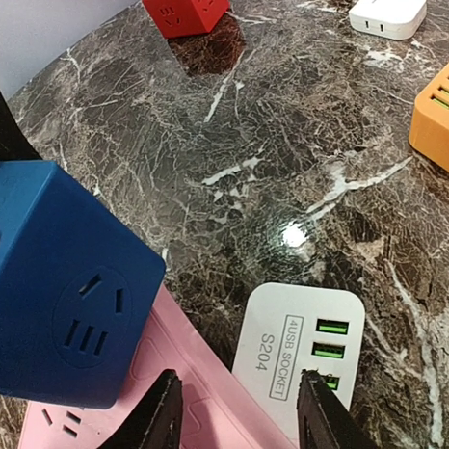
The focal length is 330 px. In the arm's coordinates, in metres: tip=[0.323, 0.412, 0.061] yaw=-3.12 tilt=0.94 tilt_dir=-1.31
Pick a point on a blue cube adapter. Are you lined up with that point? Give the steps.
Blue cube adapter: at (51, 284)
Spot straight below the gripper: (242, 385)
Gap right in the image ≈ -0.034 m
Gap up in the image ≈ 0.022 m
Image right, in the arm's axes = (cos(yaw), sin(yaw)) = (cos(-3.12), sin(-3.12)) = (-1.000, -0.022)
Image up, in the arm's axes = (-sin(yaw), cos(yaw)) = (0.022, -1.000)
Move = gap right × image right + gap up × image up = -0.034 × (-1.000, -0.022) + 0.022 × (0.022, -1.000) = (0.034, -0.021) m
Target = tip + move = (0.323, 0.412) + (0.034, -0.021) = (0.357, 0.391) m
Distance to move = √(0.034² + (-0.021)²) = 0.040 m
Lined up (within 0.02 m)? 0.040 ≥ 0.02, so no
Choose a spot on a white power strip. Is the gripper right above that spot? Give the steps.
White power strip: at (298, 329)
Spot straight below the gripper: (242, 385)
Gap right in the image ≈ 0.014 m
Gap up in the image ≈ 0.021 m
Image right, in the arm's axes = (cos(yaw), sin(yaw)) = (cos(-3.12), sin(-3.12)) = (-1.000, -0.022)
Image up, in the arm's axes = (-sin(yaw), cos(yaw)) = (0.022, -1.000)
Move = gap right × image right + gap up × image up = 0.014 × (-1.000, -0.022) + 0.021 × (0.022, -1.000) = (-0.014, -0.021) m
Target = tip + move = (0.323, 0.412) + (-0.014, -0.021) = (0.309, 0.391) m
Distance to move = √((-0.014)² + (-0.021)²) = 0.025 m
Lined up (within 0.02 m)? 0.025 ≥ 0.02, so no
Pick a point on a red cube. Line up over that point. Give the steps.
Red cube: at (184, 11)
Spot straight below the gripper: (242, 385)
Gap right in the image ≈ -0.068 m
Gap up in the image ≈ 0.308 m
Image right, in the arm's axes = (cos(yaw), sin(yaw)) = (cos(-3.12), sin(-3.12)) = (-1.000, -0.022)
Image up, in the arm's axes = (-sin(yaw), cos(yaw)) = (0.022, -1.000)
Move = gap right × image right + gap up × image up = -0.068 × (-1.000, -0.022) + 0.308 × (0.022, -1.000) = (0.075, -0.307) m
Target = tip + move = (0.323, 0.412) + (0.075, -0.307) = (0.398, 0.105) m
Distance to move = √(0.075² + (-0.307)²) = 0.316 m
Already lined up (within 0.02 m)? 0.316 ≥ 0.02, so no
